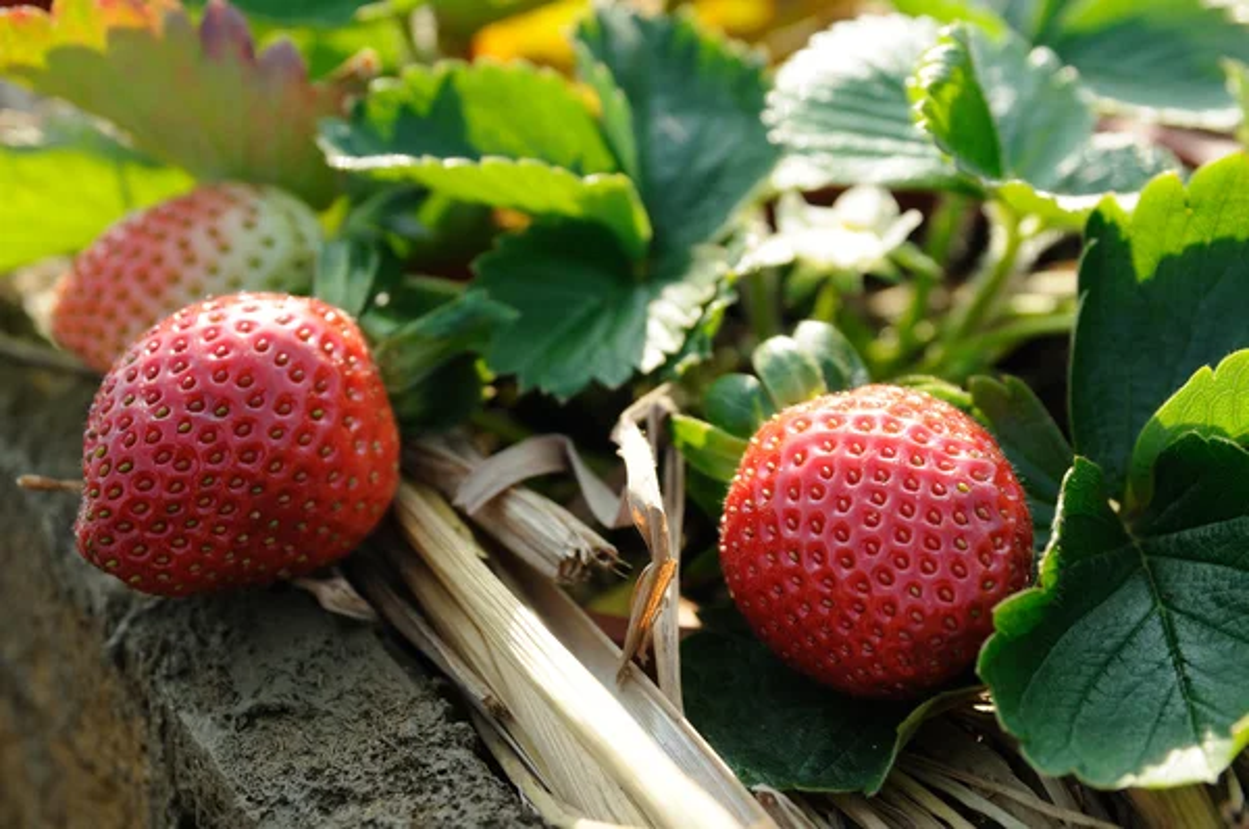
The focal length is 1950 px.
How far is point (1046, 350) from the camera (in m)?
0.29
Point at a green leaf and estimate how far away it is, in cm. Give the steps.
Location: (492, 146)
Opposite edges: (325, 126), (633, 188)
Apparent size = √((633 − 325)² + (188 − 126)²) = 314 px
Physical size ≈ 3.9 cm
Distance from the camera = focal length × physical size / apparent size = 1950 × 3.9 / 314 = 24.2 cm
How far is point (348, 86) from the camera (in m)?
0.25
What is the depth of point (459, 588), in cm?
21.0
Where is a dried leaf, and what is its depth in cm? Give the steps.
Location: (517, 515)
Opposite edges: (411, 444), (621, 567)
Apparent size = √((621 − 411)² + (567 − 444)²) = 243 px
Physical size ≈ 2.7 cm
Distance from the camera = focal length × physical size / apparent size = 1950 × 2.7 / 243 = 21.7 cm
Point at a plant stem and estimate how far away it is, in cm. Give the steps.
Location: (981, 288)
Opposite edges: (933, 369), (1018, 217)
Apparent size = √((1018 − 933)² + (369 − 217)²) = 174 px
Physical size ≈ 2.4 cm
Distance from the camera = focal length × physical size / apparent size = 1950 × 2.4 / 174 = 26.9 cm
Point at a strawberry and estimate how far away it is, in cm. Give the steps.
Location: (238, 448)
Opposite edges: (80, 548), (371, 361)
Apparent size = √((371 − 80)² + (548 − 361)²) = 346 px
Physical size ≈ 3.6 cm
Distance from the camera = focal length × physical size / apparent size = 1950 × 3.6 / 346 = 20.3 cm
